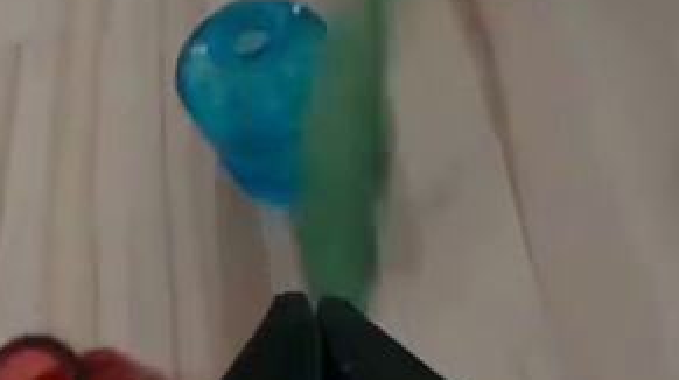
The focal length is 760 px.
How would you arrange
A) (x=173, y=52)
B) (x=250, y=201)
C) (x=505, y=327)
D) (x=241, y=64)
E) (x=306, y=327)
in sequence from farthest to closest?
(x=173, y=52), (x=250, y=201), (x=505, y=327), (x=241, y=64), (x=306, y=327)

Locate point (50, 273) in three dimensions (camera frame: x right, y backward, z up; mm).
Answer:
(-140, -351, -41)

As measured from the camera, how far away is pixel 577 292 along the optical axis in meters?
0.327

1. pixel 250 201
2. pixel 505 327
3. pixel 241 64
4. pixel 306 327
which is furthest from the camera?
pixel 250 201

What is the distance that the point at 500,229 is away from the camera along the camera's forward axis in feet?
1.126

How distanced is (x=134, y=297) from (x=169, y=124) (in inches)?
3.71

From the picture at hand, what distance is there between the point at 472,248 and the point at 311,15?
0.124 meters

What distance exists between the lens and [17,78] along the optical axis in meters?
0.408

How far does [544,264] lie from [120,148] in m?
0.213

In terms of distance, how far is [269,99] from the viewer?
28.8cm

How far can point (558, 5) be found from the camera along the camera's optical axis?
397mm

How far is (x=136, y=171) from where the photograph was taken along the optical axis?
0.374 m

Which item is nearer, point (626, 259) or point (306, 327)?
point (306, 327)

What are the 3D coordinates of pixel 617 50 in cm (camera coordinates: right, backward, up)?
(13.2, -38.1, 6.7)

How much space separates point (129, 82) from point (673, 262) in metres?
0.276

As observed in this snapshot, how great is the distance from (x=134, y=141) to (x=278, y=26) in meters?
0.131

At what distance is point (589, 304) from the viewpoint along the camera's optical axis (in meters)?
0.325

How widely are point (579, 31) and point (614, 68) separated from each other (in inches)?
1.06

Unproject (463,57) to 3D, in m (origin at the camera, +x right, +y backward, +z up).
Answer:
(0.060, -0.388, 0.066)

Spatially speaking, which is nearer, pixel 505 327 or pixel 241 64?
pixel 241 64

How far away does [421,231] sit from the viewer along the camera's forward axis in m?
0.346

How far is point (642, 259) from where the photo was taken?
0.332 m

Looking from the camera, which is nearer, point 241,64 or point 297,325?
point 297,325
